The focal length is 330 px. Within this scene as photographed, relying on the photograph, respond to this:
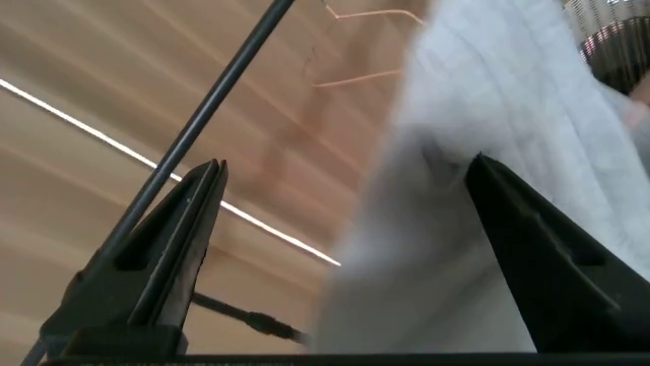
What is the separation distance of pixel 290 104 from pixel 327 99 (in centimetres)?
10.3

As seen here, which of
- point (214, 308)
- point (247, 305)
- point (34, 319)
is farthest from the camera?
point (247, 305)

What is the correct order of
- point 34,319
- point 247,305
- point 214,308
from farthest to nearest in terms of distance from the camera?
point 247,305, point 34,319, point 214,308

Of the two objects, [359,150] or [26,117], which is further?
[359,150]

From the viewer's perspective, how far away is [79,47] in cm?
63.0

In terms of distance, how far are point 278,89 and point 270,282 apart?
1.823ft

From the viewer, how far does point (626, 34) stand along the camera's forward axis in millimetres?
1030

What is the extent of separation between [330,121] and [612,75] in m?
0.978

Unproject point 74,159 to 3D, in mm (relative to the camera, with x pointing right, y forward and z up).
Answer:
(-498, 674, 41)

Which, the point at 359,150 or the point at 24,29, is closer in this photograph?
the point at 24,29

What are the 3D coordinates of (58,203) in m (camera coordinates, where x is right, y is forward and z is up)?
(-0.538, 0.682, -0.050)

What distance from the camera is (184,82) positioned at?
0.724 m

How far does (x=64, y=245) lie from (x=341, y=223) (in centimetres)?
69.5

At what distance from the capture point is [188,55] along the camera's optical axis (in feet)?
2.357

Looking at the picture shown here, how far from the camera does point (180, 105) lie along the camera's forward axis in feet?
2.416

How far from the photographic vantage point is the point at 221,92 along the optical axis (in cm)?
46.5

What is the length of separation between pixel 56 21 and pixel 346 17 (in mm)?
609

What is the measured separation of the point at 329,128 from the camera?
0.921m

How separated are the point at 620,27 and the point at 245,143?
1181 millimetres

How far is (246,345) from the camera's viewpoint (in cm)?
100.6

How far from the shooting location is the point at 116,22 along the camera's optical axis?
646 mm

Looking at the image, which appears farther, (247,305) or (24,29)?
(247,305)

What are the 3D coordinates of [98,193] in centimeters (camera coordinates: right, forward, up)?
(-47.9, 71.6, -3.0)
